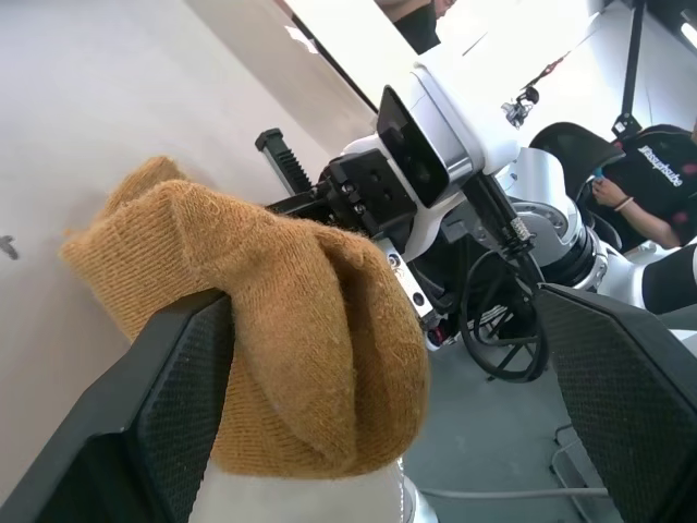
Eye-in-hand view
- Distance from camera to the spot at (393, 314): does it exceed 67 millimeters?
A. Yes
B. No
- A
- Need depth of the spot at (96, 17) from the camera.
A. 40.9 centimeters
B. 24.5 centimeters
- B
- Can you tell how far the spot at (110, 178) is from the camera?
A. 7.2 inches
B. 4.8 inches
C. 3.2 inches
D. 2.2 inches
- A
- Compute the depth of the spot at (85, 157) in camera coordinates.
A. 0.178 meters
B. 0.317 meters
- A
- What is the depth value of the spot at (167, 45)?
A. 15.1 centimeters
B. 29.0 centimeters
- B
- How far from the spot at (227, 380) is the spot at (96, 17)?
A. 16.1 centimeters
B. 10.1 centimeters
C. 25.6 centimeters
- C
